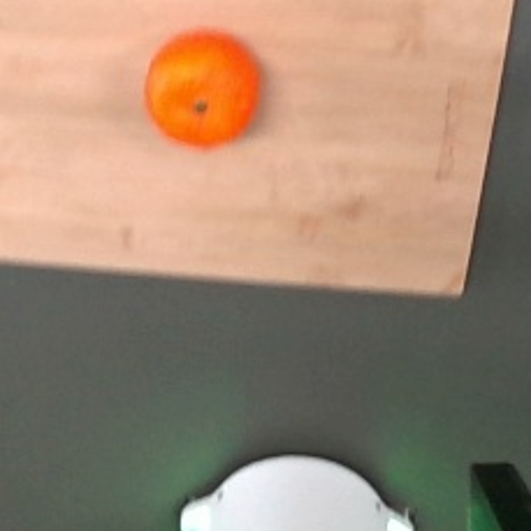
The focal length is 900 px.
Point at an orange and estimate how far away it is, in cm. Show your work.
Pixel: (205, 70)
Edges: (147, 88), (260, 88)
Span in pixels = 260 - 147 = 113 px
Physical span ~ 6.6 cm
Depth = focal length * physical span / span in pixels = 900 * 6.6 / 113 = 52.6 cm
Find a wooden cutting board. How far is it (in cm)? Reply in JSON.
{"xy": [376, 28], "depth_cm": 54.4}
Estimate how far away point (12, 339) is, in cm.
66.1
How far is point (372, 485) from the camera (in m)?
0.70
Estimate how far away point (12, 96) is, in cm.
57.5
